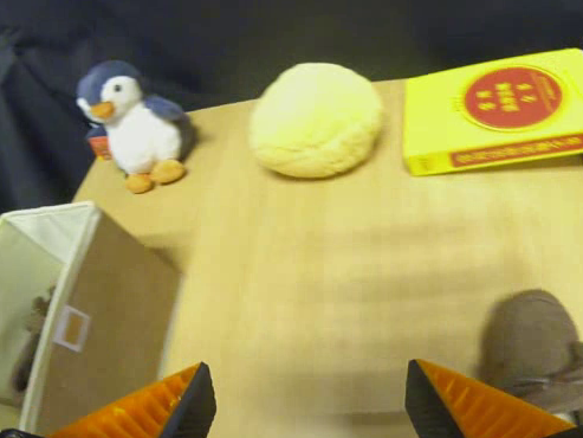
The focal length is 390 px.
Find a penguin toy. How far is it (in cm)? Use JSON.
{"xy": [146, 122], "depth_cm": 51.6}
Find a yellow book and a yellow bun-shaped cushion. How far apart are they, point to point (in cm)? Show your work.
Yellow book: pixel (509, 110), depth: about 39.6 cm
Yellow bun-shaped cushion: pixel (313, 124), depth: about 41.6 cm
Gap in the image plane: about 23.0 cm
Depth gap = 41.6 - 39.6 = 2.0 cm
Total distance = sqrt(gap in the image plane^2 + depth gap^2) = sqrt(23.0^2 + 2.0^2) = 23.1 cm
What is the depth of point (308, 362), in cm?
34.8
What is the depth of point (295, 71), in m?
0.490
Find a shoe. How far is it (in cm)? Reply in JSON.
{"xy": [539, 367], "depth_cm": 22.4}
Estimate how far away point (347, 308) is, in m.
0.375
